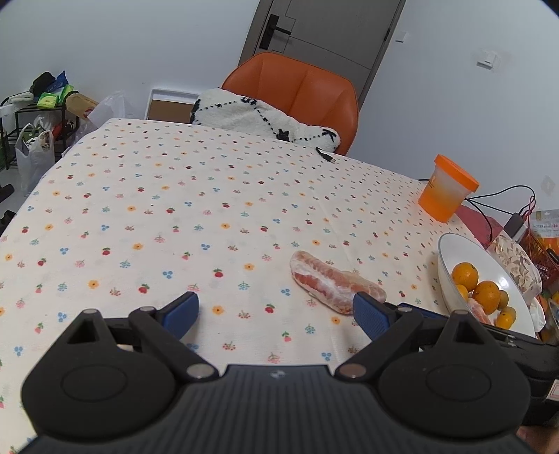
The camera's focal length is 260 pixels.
Q: Which is nearer to us in this shot, the pomelo segment near (335, 286) or the orange chair near (297, 91)? Tell me briefly.
A: The pomelo segment is closer.
Q: Which is nearer to us in this shot, point (454, 168) or the plate near (443, 269)? Tell me briefly.
A: The plate near (443, 269) is closer.
Q: Which is nearer to us in this shot, point (400, 159) or point (491, 192)? Tell me briefly.
A: Point (491, 192) is closer.
Q: Which is nearer to us in this shot, point (418, 187) or point (472, 160)? Tell me briefly.
A: Point (418, 187) is closer.
